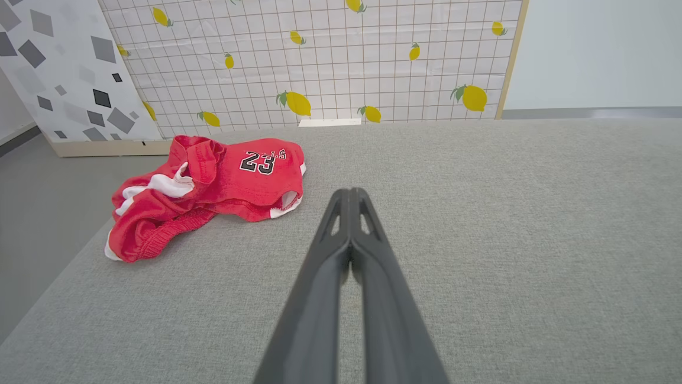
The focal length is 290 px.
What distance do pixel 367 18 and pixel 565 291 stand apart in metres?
0.809

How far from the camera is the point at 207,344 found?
0.225 metres

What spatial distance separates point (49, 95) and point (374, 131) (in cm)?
127.6

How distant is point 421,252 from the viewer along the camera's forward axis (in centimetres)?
26.7

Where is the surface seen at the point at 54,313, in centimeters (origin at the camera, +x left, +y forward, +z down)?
(27.1, 26.2, 11.6)

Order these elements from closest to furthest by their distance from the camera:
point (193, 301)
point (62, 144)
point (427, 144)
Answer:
point (193, 301) < point (427, 144) < point (62, 144)

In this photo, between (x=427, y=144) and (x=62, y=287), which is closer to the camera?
(x=62, y=287)

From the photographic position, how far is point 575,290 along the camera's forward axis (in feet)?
0.755

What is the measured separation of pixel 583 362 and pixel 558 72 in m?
1.113

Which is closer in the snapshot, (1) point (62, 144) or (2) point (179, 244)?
(2) point (179, 244)

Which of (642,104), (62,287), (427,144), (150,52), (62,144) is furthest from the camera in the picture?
(62,144)

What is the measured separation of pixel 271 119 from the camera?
1.013m

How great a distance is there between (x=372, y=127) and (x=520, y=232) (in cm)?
28.0

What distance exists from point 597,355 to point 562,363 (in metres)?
0.027

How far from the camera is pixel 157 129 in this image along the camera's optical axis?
3.505 feet

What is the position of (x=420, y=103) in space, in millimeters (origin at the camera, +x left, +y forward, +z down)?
(-260, 938, -294)

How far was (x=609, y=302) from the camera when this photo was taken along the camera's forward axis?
0.221 meters

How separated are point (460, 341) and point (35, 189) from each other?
151.7 cm

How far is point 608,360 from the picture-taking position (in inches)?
7.69

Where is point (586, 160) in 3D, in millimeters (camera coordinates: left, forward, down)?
(-308, 355, -40)

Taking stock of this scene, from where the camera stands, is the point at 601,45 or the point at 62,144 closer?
the point at 601,45

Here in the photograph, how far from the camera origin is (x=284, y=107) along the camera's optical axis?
0.984 m

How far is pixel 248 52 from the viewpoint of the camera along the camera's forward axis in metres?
0.871
